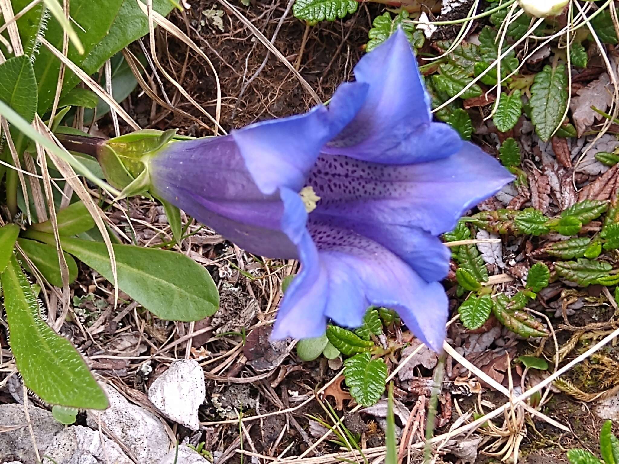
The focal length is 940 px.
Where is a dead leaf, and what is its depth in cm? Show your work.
Pixel: (590, 99)
Edge pixels: (576, 131), (608, 75)
Span in pixels = √((608 - 576)² + (131 - 75)²) = 64 px
True span ≈ 1.1 cm
Depth = focal length × true span / span in pixels = 940 × 1.1 / 64 = 16.2 cm
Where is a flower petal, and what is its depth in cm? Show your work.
Pixel: (406, 188)
Edge pixels: (317, 192), (512, 179)
Span in pixels = √((512 - 317)² + (192 - 179)²) = 195 px
True span ≈ 2.6 cm
Depth = focal length × true span / span in pixels = 940 × 2.6 / 195 = 12.5 cm
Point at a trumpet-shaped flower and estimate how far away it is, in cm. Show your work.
Pixel: (356, 194)
Edge pixels: (153, 187), (507, 182)
Span in pixels = √((507 - 153)² + (187 - 182)²) = 354 px
True span ≈ 4.5 cm
Depth = focal length × true span / span in pixels = 940 × 4.5 / 354 = 11.9 cm
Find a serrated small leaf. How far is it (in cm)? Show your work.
Pixel: (548, 100)
Edge pixels: (543, 140), (557, 64)
Span in pixels = √((557 - 543)² + (140 - 64)²) = 77 px
True span ≈ 1.3 cm
Depth = focal length × true span / span in pixels = 940 × 1.3 / 77 = 15.9 cm
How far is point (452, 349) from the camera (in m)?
0.165
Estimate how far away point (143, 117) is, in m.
0.175
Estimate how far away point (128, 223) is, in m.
0.169
